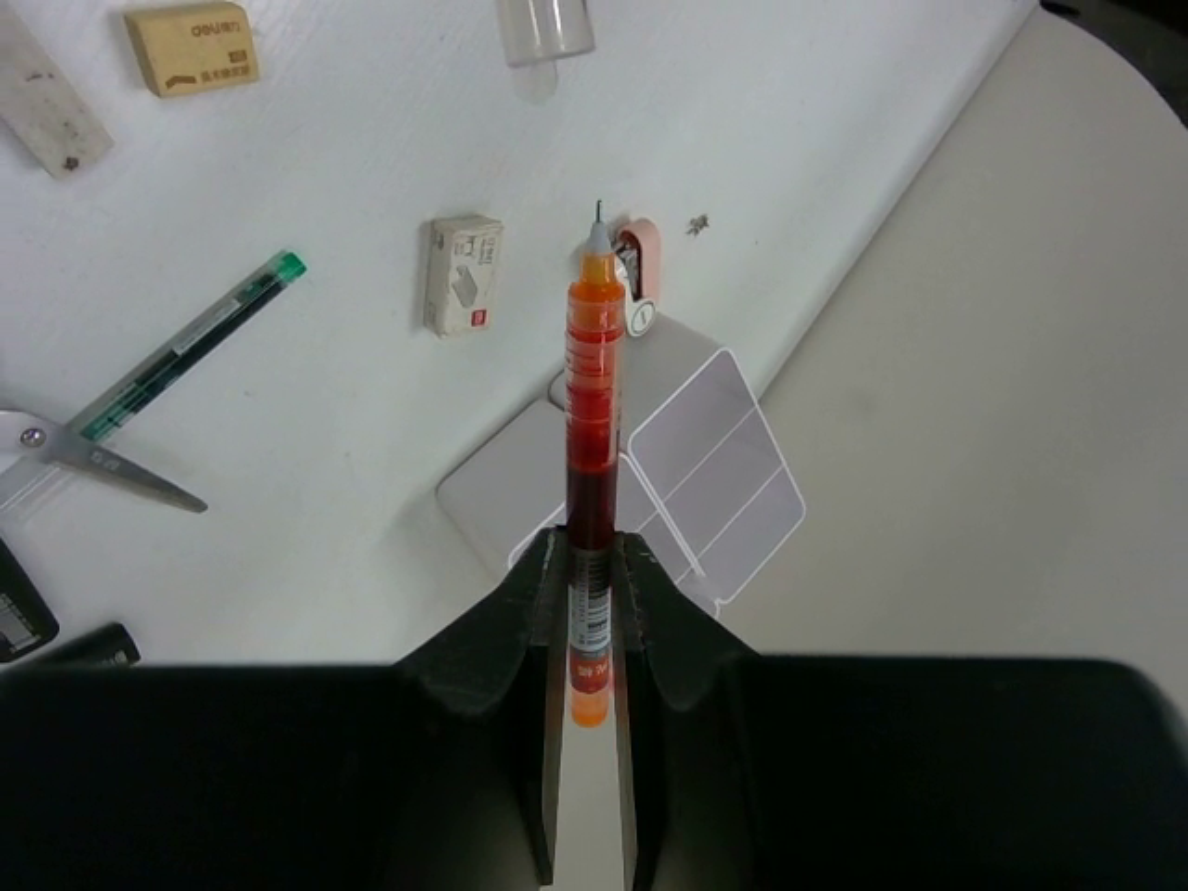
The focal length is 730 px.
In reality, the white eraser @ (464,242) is 0.032 m wide.
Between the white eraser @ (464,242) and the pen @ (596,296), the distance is 0.234 m.
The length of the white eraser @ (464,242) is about 0.054 m.
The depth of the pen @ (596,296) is 0.112 m.
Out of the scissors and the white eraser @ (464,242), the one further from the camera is the white eraser.
